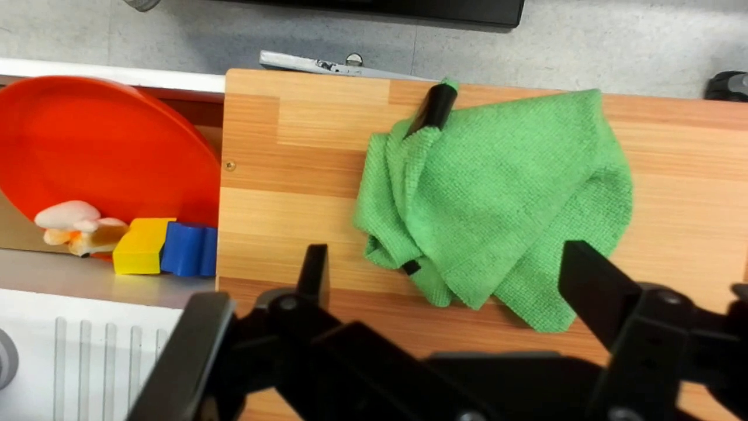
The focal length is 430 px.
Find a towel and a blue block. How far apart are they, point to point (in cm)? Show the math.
Towel: pixel (502, 185), depth ≈ 24.8 cm
Blue block: pixel (188, 258), depth ≈ 34.1 cm
Difference across the image ≈ 22.8 cm
Depth difference = 34.1 - 24.8 = 9.3 cm
Total distance = √(difference across the image² + depth difference²) = √(22.8² + 9.3²) = 24.6 cm
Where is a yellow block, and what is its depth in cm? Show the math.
Position in the image: (136, 256)
Edge pixels: (144, 218), (144, 273)
Size in the image = 273 - 218 = 55 px
Actual size ≈ 4.9 cm
Depth = focal length × actual size / size in the image = 430 × 4.9 / 55 = 38.3 cm
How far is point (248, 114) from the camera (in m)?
0.28
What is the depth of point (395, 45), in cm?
81.8
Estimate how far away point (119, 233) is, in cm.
36.1
